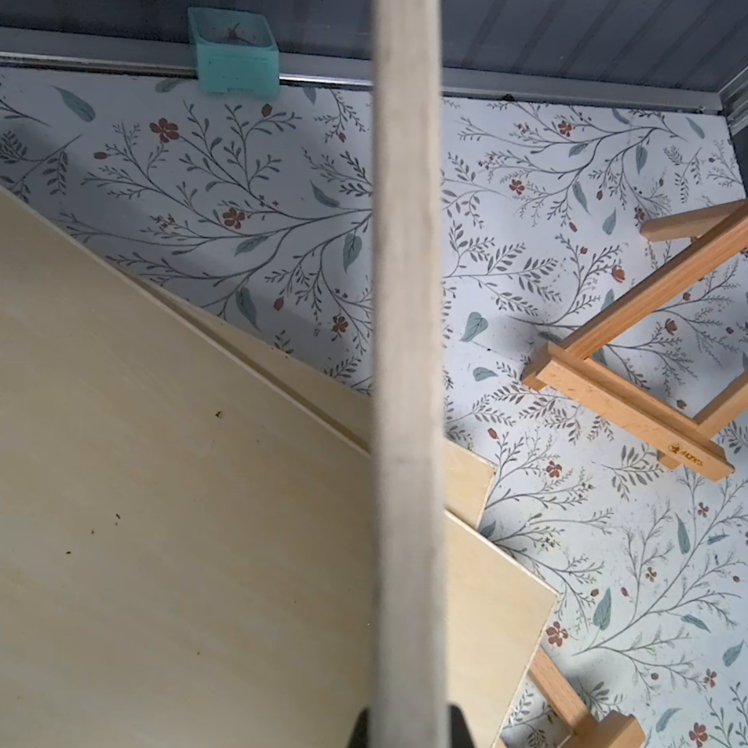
Planning a pinch grasp on the small teal block: how wide is it?
5.8 centimetres.
